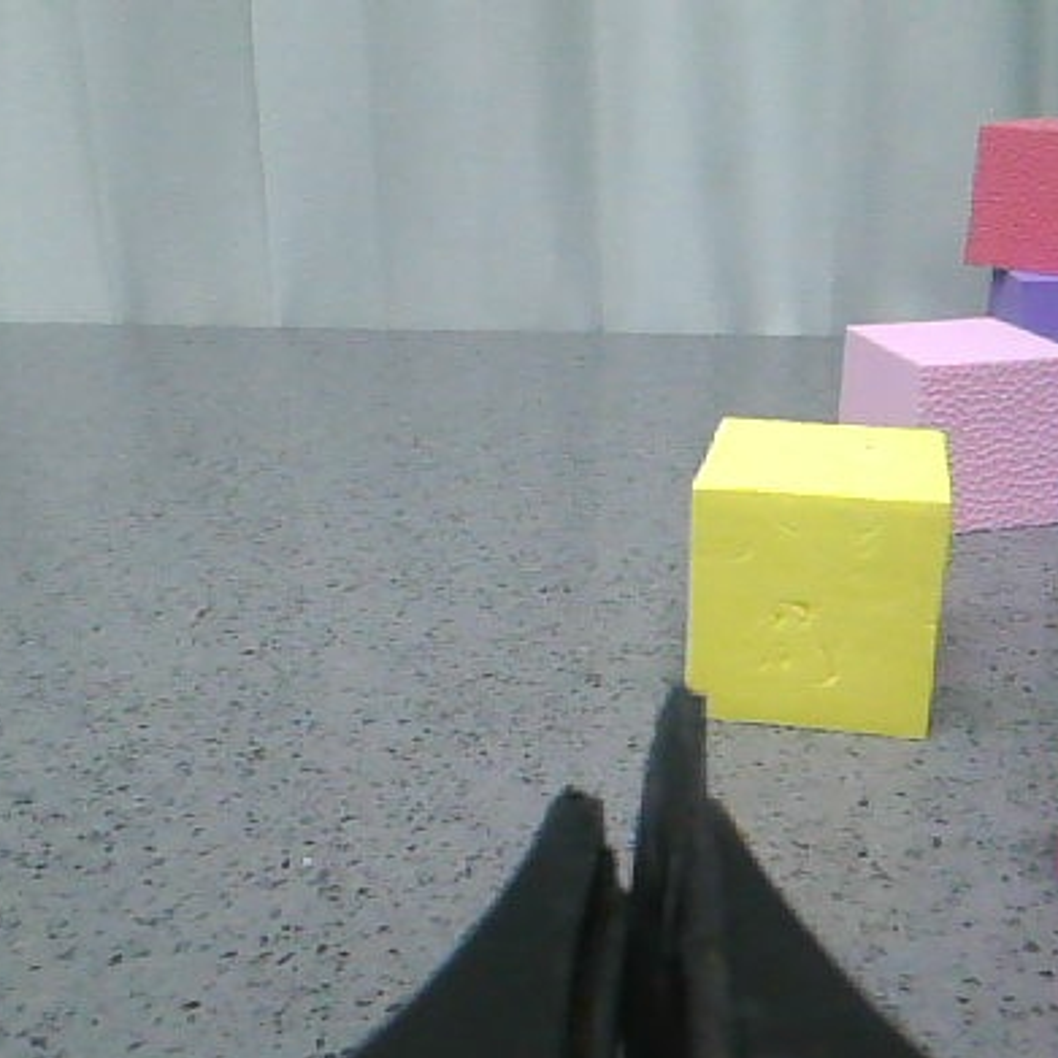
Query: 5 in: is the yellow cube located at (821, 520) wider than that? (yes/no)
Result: no
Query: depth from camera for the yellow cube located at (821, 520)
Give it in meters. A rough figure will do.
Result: 0.31 m
